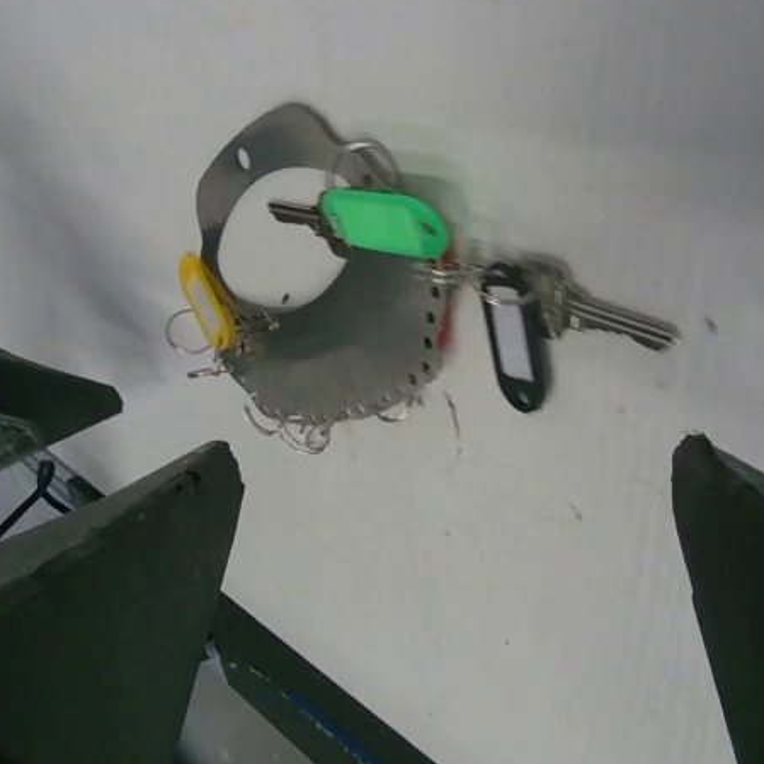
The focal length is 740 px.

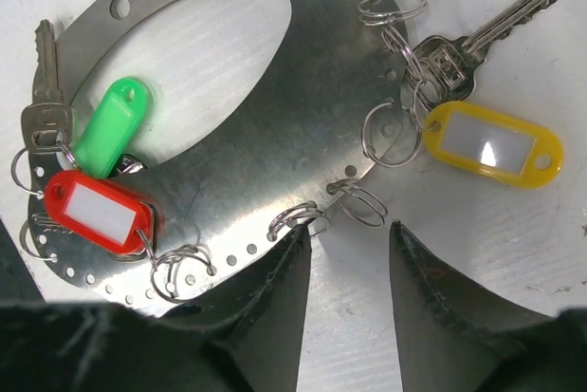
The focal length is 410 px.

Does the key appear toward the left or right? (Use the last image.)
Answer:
left
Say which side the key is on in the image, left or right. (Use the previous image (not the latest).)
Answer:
right
